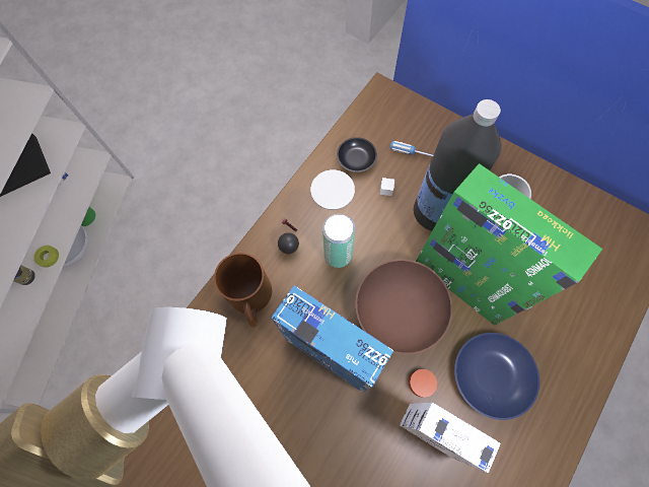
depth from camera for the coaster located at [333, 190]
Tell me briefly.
0.871 m or so.
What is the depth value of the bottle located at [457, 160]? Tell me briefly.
Approximately 0.621 m.
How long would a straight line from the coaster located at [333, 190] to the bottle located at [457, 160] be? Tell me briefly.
It comes to 0.304 m.
